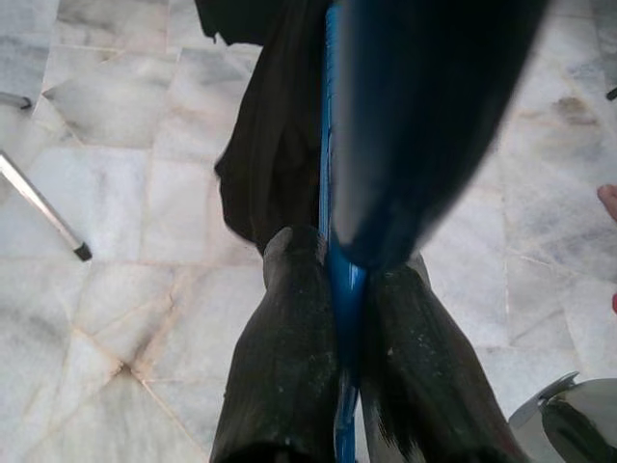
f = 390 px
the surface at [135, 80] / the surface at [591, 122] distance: 121.2 centimeters
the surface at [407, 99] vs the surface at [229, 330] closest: the surface at [407, 99]
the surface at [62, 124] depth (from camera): 95.4 centimeters
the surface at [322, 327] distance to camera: 6.2 centimeters
